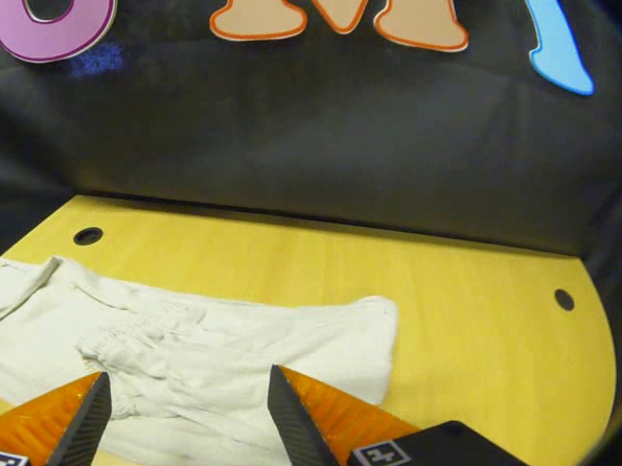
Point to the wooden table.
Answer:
[476,343]

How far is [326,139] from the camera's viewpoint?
1.543 feet

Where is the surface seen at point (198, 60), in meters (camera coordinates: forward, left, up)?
(0.377, 0.129, 0.266)

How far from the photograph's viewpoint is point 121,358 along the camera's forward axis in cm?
24.0

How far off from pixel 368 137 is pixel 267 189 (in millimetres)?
191

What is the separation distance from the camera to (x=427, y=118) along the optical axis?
1.435 feet

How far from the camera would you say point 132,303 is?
14.29 inches

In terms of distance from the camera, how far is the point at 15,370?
0.240 m

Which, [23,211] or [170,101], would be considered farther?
[23,211]

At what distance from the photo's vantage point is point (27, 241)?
0.468 metres

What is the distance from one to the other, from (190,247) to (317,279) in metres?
0.212

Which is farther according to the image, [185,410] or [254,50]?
[254,50]

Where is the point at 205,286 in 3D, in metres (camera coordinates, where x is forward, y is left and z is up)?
(0.442, 0.144, -0.086)

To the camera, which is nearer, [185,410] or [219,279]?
[185,410]

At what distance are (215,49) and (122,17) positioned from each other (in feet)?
0.473

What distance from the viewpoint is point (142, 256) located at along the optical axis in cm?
47.9

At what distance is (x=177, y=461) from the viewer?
0.221 meters

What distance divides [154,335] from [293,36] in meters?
0.430
